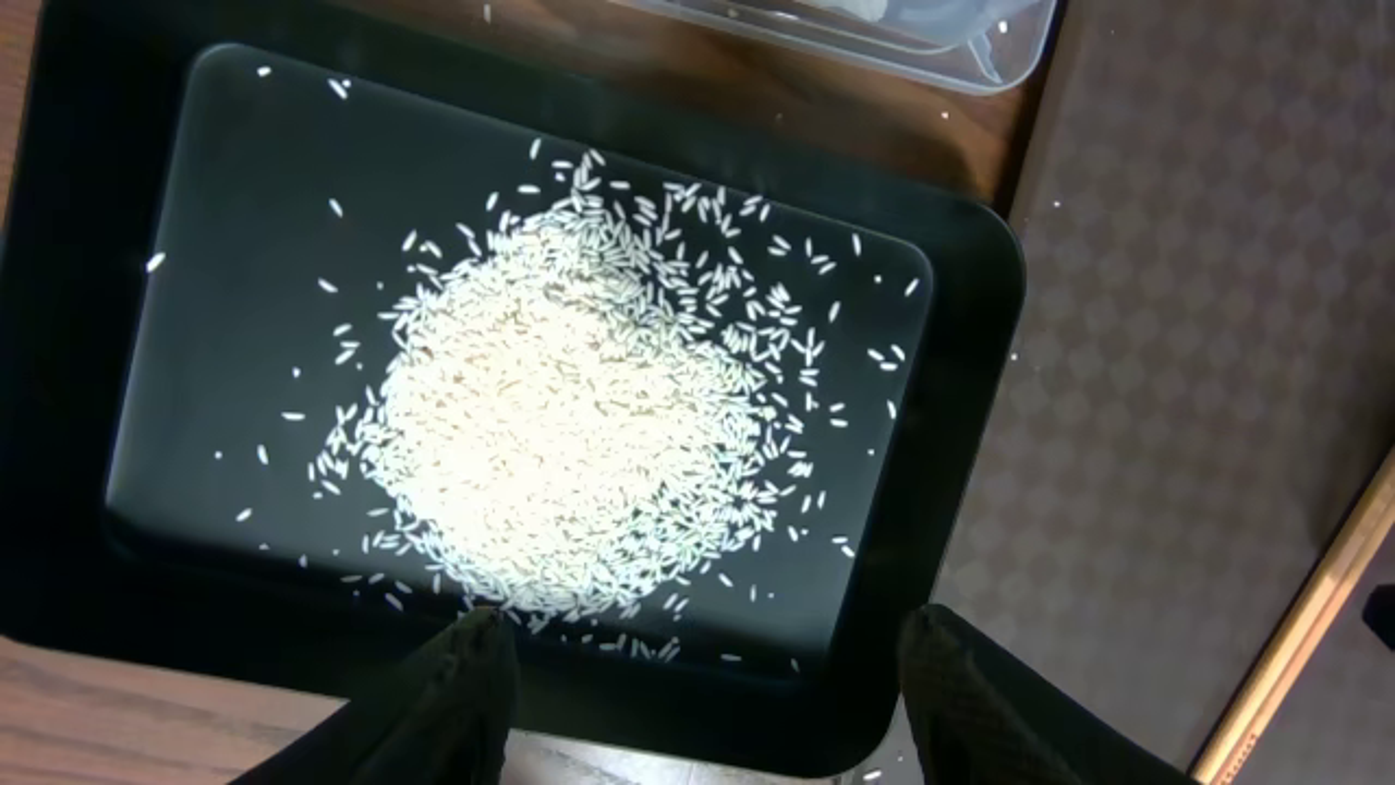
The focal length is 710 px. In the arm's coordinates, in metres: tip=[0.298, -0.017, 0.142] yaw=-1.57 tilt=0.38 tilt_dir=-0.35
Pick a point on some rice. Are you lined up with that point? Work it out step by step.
Rice: pixel (580, 415)
Going straight down, the gripper lands at: (639, 449)
Gap right in the image ≈ -0.020 m
Gap up in the image ≈ 0.011 m
Image right, in the arm's axes = (cos(yaw), sin(yaw)) = (cos(-1.57), sin(-1.57)) = (0.001, -1.000)
Image up, in the arm's axes = (-sin(yaw), cos(yaw)) = (1.000, 0.001)
Move = gap right · image right + gap up · image up = -0.020 · (0.001, -1.000) + 0.011 · (1.000, 0.001) = (0.011, 0.020) m
New position = tip + move = (0.298, -0.017) + (0.011, 0.020) = (0.309, 0.003) m
Distance to move = √(0.011² + 0.020²) = 0.023 m
Lined up (within 0.02 m)? 0.023 ≥ 0.02, so no
